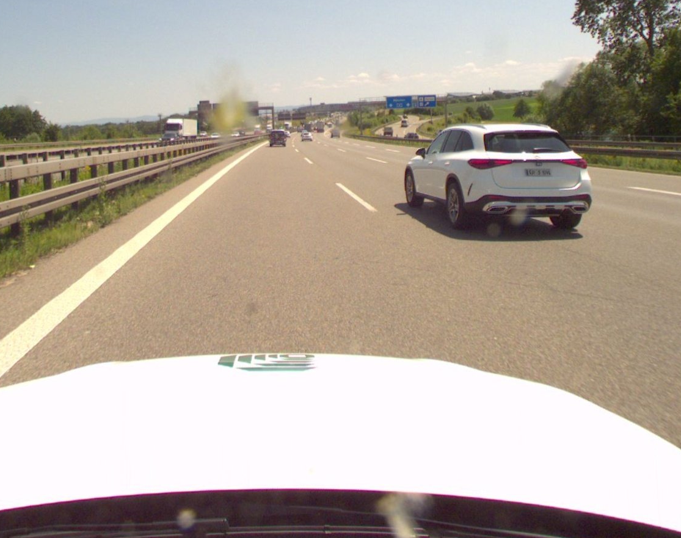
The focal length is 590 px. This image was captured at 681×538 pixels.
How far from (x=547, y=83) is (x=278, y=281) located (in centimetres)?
7703

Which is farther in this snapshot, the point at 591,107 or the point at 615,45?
the point at 591,107

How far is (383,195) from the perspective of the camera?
14.7 metres

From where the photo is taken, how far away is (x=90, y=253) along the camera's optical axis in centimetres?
740

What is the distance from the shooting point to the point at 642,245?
8588mm

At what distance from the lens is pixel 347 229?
956 cm

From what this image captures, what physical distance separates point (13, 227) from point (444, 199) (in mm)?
6742

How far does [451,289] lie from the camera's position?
240 inches

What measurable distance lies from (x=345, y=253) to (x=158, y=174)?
12.9 m

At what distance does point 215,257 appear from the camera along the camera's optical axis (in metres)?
7.40

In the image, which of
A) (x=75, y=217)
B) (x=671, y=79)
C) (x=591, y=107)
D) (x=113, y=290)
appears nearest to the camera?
(x=113, y=290)

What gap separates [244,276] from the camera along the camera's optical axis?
648 centimetres

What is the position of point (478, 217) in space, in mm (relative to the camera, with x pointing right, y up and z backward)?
(1868, 744, -8629)

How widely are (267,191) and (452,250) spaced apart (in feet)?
27.7

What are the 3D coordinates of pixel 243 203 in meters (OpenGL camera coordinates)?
(-2.18, 1.41, -13.02)

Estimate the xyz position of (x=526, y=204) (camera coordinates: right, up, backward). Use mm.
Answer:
(2203, 814, -7585)

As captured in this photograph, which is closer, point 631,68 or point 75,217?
point 75,217

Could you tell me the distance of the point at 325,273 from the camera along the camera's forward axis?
668cm

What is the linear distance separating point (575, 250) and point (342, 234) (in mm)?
3088

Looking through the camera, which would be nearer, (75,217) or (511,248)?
(511,248)

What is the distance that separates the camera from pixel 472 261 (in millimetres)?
7366

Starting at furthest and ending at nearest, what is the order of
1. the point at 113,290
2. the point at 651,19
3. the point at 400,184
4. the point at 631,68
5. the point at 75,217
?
the point at 631,68 → the point at 651,19 → the point at 400,184 → the point at 75,217 → the point at 113,290

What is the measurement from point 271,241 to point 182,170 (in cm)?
1514
